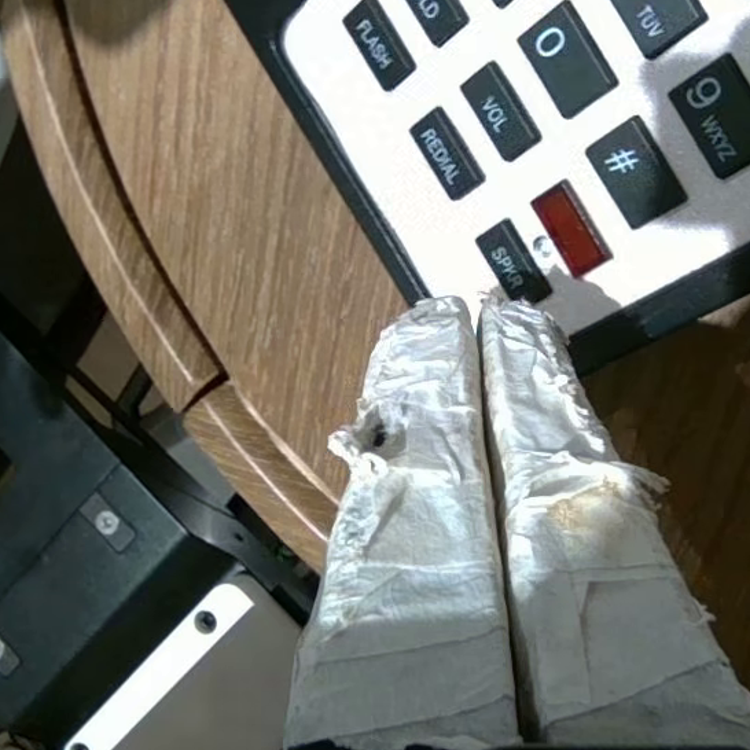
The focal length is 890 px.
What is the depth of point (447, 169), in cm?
15.3
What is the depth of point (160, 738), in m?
0.382
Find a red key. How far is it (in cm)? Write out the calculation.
Location: (572, 228)
Edge pixels: (547, 191), (593, 268)
Apparent span = √((593 - 547)² + (268 - 191)²) = 90 px
Real span ≈ 1.5 cm
Depth = focal length × real span / apparent span = 890 × 1.5 / 90 = 14.8 cm
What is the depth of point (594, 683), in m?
0.074
